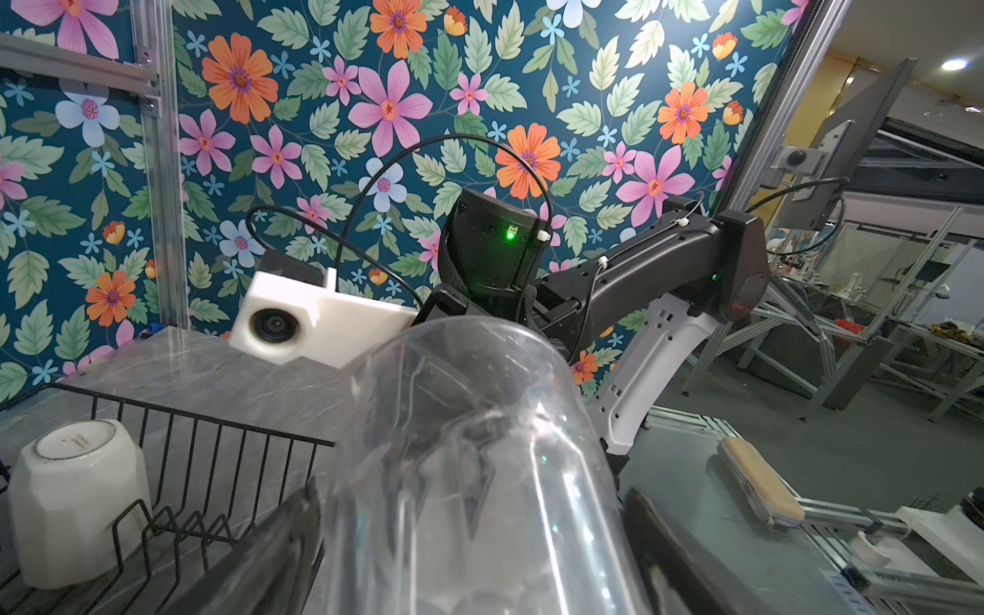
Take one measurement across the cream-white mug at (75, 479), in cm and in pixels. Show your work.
Real size: about 12.7 cm
Edges: (68, 424), (90, 578)
Size in the image = sqrt((90 - 68)^2 + (578 - 424)^2) = 156 px
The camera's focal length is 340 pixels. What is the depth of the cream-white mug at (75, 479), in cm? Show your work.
Distance from the camera = focal length * real size / size in the image = 340 * 12.7 / 156 = 27.7 cm
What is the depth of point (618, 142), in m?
0.621
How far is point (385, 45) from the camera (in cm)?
55.7
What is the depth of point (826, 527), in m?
0.645
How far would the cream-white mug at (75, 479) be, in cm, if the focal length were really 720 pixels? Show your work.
Distance from the camera = focal length * real size / size in the image = 720 * 12.7 / 156 = 58.6 cm
